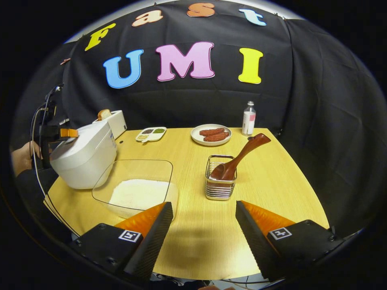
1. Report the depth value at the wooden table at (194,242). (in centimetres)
21.2 cm
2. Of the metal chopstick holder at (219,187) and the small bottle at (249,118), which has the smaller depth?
The metal chopstick holder
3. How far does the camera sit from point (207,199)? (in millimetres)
332 mm
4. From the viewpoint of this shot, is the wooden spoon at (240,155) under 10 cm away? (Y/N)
N
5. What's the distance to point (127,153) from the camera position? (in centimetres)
57.5 cm
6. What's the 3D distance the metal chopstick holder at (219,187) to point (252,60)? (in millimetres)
869 mm
